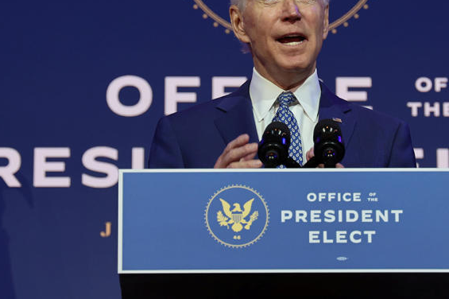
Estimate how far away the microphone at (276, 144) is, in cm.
434.4
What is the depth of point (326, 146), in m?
4.387
